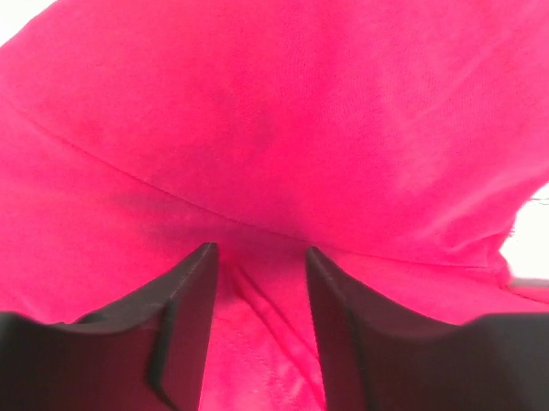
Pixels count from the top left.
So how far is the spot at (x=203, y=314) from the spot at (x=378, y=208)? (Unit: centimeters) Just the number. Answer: 8
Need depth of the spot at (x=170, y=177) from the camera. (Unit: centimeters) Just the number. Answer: 15
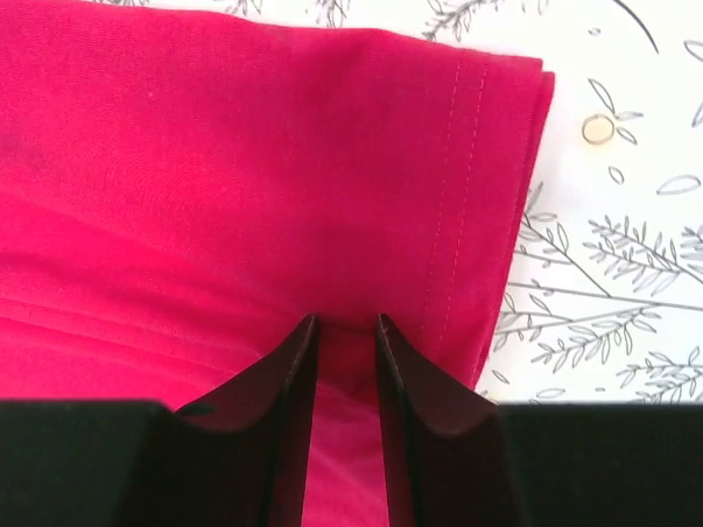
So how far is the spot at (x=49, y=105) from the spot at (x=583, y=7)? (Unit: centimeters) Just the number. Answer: 15
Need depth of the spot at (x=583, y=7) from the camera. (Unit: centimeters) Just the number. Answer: 12
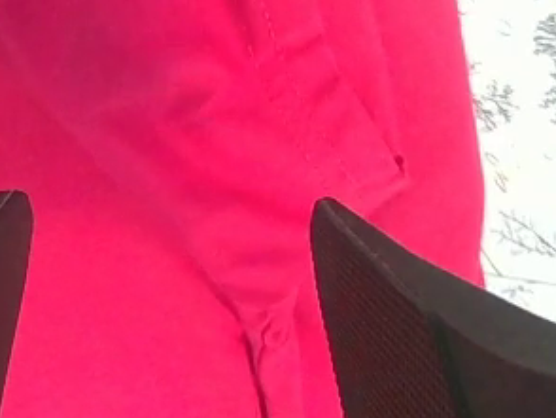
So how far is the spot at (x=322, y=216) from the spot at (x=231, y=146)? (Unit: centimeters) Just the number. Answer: 8
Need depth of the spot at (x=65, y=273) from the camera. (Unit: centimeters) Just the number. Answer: 22
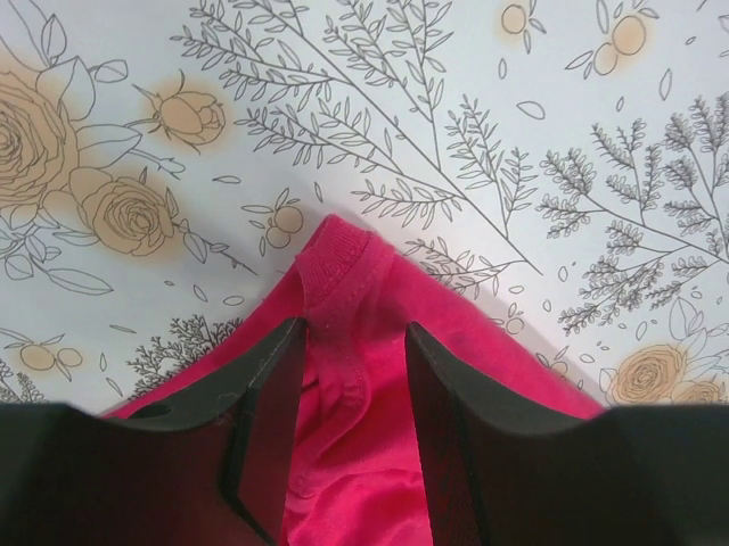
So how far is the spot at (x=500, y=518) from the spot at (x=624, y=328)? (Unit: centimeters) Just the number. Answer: 18
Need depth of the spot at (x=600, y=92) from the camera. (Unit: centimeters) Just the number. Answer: 15
